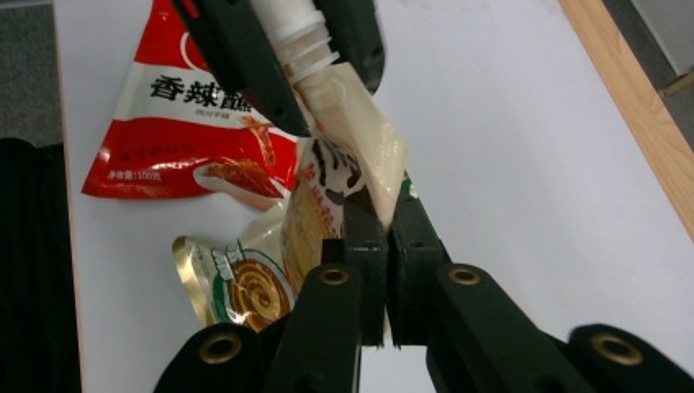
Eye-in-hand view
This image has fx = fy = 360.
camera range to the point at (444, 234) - 29.0 centimeters.
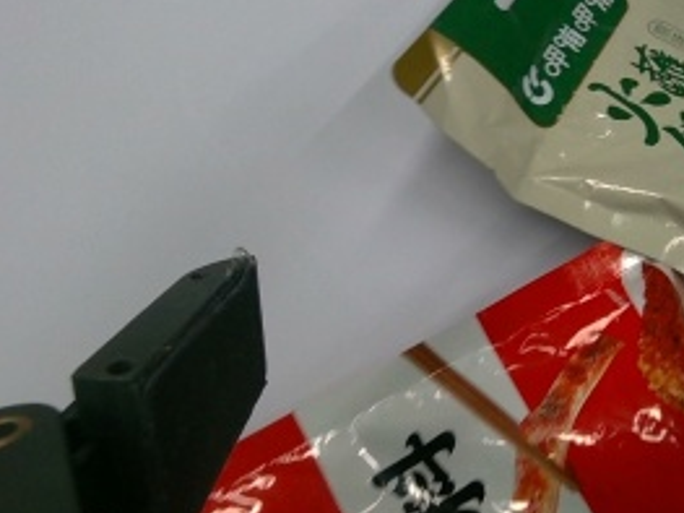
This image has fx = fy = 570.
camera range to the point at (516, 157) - 16.0 centimeters.
